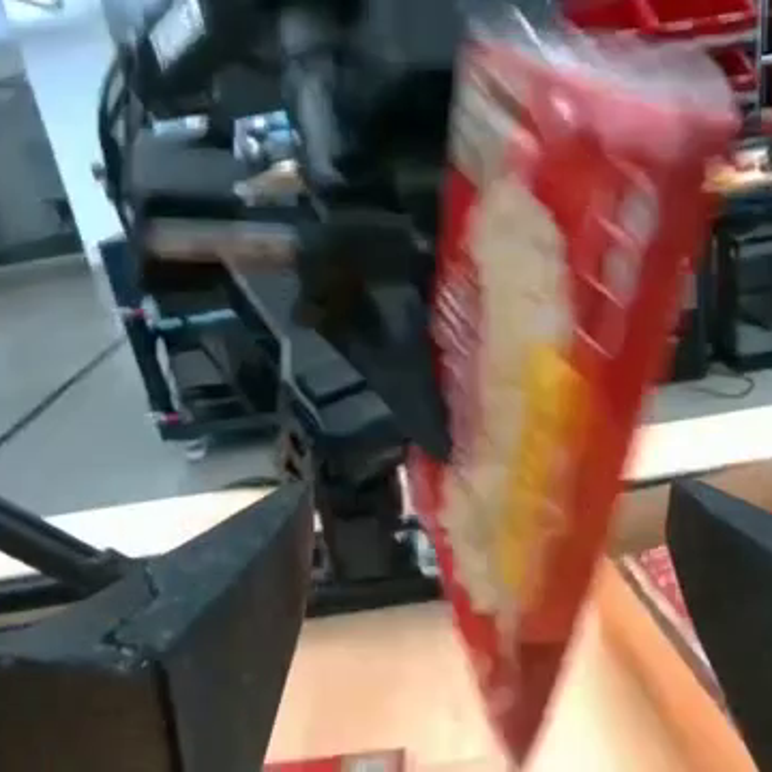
**What is the current distance between the fingertips and the held bag located at (x=547, y=429)? (in centimetres) Just the number.**
4.7

